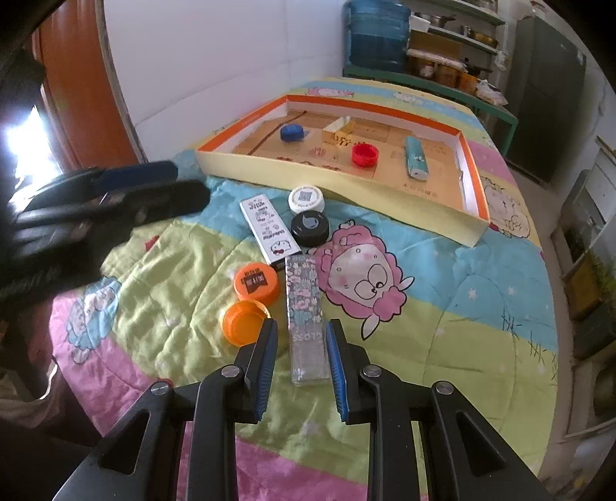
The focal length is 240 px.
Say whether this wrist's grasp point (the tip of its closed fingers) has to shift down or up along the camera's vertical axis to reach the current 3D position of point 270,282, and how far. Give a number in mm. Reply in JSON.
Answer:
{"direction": "up", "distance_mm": 25}

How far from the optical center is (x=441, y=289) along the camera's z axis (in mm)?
154

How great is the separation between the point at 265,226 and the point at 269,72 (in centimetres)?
46.1

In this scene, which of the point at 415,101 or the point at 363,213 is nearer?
the point at 363,213

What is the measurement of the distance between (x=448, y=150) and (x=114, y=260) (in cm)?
44.4

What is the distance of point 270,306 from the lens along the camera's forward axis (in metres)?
0.153

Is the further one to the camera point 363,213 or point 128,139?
point 128,139

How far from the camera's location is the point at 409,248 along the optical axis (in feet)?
0.576

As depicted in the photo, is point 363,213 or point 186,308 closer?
point 186,308

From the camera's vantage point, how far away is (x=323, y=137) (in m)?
0.265

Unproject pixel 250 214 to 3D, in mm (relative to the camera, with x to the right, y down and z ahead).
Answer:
(-44, -41, 192)

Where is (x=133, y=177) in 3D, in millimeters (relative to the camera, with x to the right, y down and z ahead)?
(-108, -55, 116)

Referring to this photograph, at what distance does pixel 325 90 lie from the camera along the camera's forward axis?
1.549ft

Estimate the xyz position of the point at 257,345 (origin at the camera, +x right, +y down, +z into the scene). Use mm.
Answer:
(-19, 34, 96)

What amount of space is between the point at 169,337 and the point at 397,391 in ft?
0.480

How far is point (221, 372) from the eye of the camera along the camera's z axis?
7.7cm

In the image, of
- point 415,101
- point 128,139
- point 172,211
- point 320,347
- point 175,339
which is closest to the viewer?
point 172,211

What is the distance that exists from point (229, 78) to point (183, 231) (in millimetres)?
331

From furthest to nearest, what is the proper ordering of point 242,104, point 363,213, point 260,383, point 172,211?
point 242,104
point 363,213
point 172,211
point 260,383

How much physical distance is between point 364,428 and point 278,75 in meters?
0.640

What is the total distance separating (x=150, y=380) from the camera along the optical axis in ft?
0.405

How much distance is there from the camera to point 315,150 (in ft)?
0.850

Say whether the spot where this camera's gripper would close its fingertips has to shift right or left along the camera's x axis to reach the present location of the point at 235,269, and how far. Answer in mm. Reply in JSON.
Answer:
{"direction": "left", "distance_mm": 51}

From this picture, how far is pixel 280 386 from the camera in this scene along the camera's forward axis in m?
0.123

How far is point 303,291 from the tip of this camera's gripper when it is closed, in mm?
22

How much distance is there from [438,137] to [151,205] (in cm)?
38.1

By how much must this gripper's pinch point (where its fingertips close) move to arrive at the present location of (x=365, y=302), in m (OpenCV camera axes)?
(0.040, -0.011, 0.022)
